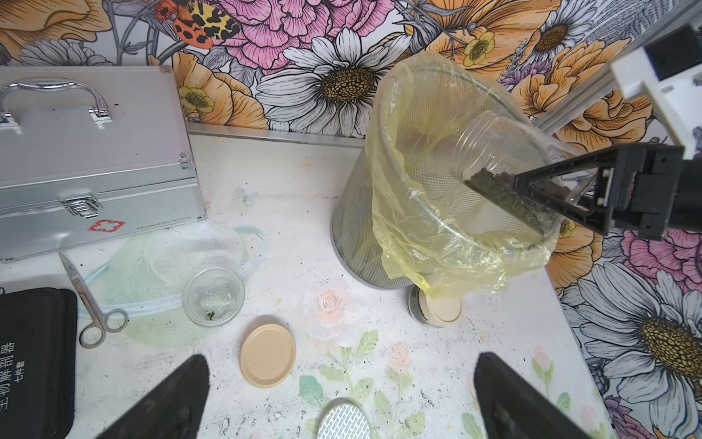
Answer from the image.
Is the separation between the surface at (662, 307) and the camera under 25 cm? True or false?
False
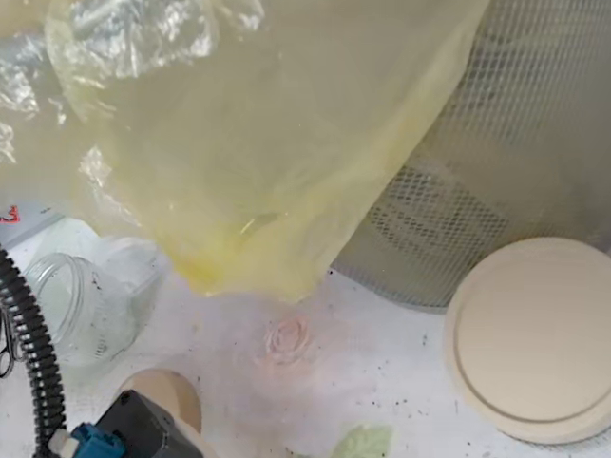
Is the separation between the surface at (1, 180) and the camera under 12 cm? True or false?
False
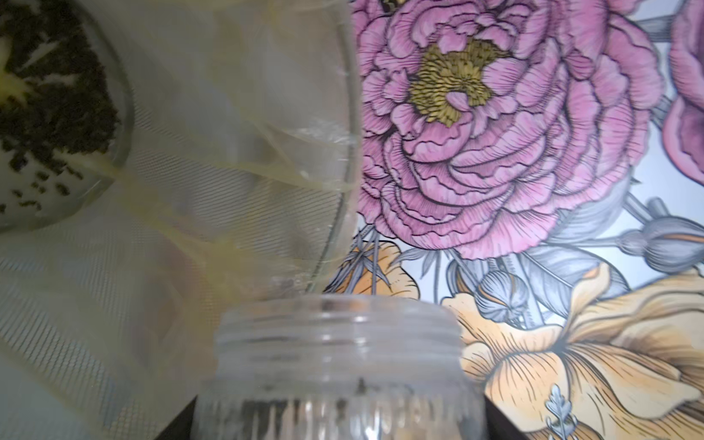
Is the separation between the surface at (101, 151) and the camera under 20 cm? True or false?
False
